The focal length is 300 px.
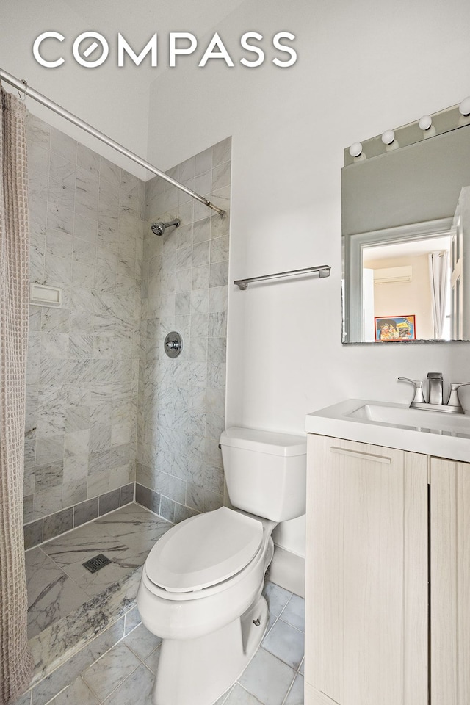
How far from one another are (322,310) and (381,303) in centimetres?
23

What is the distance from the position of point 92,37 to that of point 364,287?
221 centimetres

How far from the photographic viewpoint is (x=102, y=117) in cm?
186

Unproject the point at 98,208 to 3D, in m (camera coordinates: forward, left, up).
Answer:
(1.82, 0.83, 0.87)

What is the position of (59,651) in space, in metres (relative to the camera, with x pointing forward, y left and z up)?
(1.01, 0.59, -1.00)

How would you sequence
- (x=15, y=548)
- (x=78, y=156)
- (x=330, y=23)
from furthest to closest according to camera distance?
1. (x=78, y=156)
2. (x=330, y=23)
3. (x=15, y=548)

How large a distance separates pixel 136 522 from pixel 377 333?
1.68 m

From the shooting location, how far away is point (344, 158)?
1271 millimetres

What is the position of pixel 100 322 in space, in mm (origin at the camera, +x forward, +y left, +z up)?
(1838, 814, 181)

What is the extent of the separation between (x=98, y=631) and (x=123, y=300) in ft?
5.34

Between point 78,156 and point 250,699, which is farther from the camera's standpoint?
point 78,156

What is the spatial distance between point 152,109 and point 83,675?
298 cm

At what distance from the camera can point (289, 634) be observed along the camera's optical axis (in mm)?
1164

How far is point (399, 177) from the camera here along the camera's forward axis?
45.3 inches

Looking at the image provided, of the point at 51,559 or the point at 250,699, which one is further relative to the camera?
the point at 51,559

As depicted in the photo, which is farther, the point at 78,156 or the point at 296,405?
the point at 78,156

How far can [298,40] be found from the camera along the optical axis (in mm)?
1436

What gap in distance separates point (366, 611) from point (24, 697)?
105cm

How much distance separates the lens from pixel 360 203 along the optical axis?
1.23m

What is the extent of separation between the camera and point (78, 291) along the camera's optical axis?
172 centimetres

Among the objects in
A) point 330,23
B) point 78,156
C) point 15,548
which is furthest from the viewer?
point 78,156

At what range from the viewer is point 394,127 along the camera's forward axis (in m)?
1.16

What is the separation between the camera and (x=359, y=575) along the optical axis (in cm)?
74
